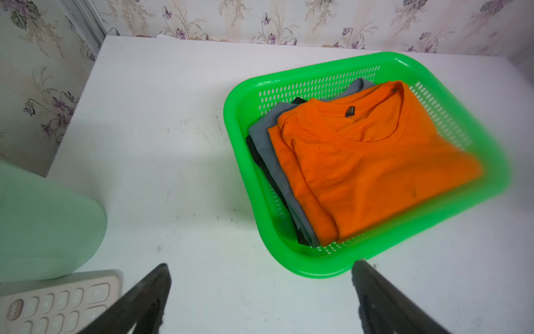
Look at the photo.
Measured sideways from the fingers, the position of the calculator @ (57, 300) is 24.3 centimetres left.
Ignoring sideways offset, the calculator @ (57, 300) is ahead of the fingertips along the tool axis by 6.7 centimetres.
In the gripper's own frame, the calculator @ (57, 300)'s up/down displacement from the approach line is 14.5 centimetres down.
